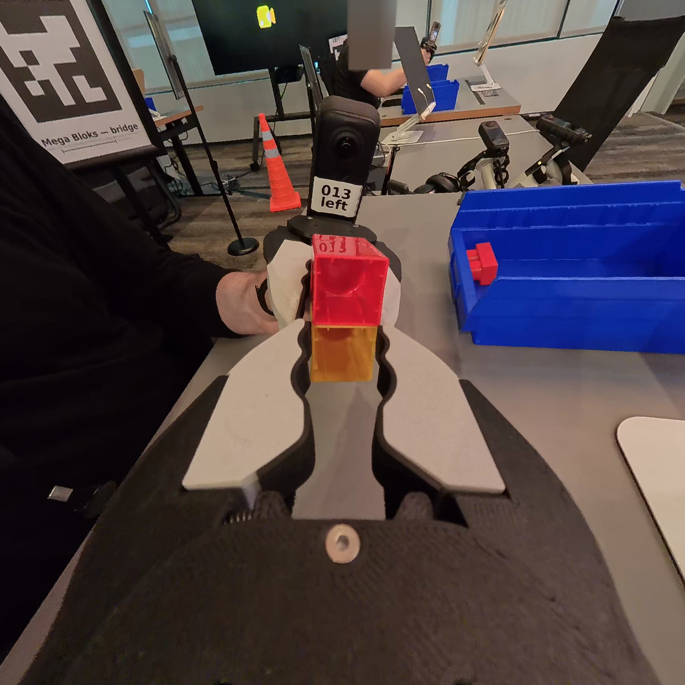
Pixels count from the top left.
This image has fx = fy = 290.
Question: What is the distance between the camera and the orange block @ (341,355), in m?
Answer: 0.138

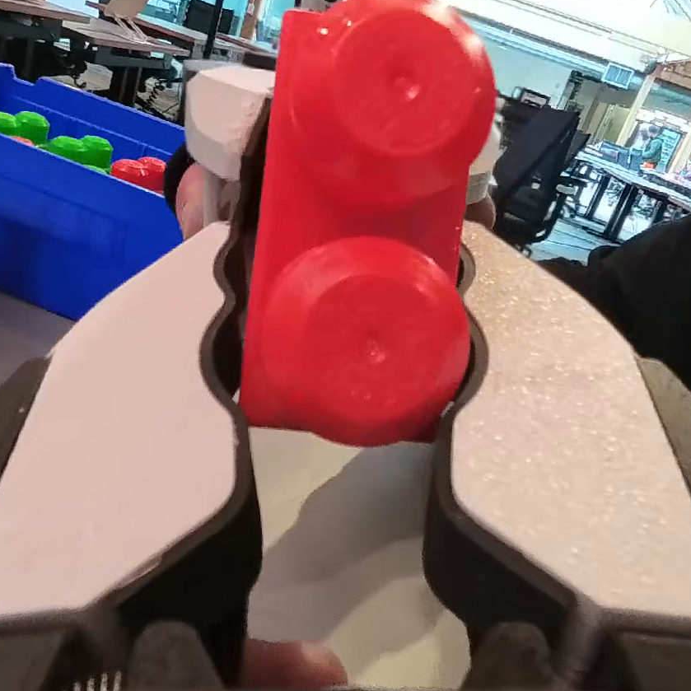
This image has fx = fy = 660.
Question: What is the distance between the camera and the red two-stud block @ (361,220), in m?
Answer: 0.094

